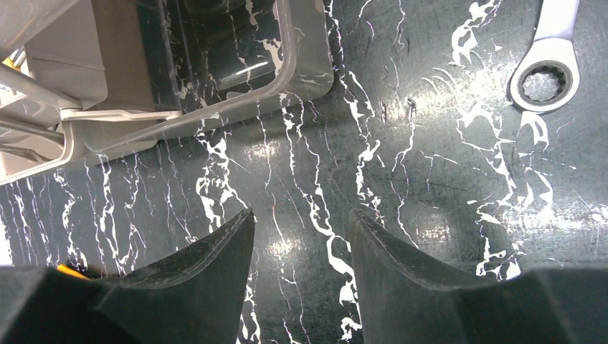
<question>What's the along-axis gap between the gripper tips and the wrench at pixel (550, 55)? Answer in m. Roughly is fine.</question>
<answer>0.10 meters.</answer>
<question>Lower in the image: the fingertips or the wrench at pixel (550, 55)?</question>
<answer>The fingertips.</answer>
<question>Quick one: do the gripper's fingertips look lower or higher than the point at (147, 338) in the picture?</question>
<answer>Higher.</answer>
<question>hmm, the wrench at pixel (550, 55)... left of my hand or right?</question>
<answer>Right.</answer>
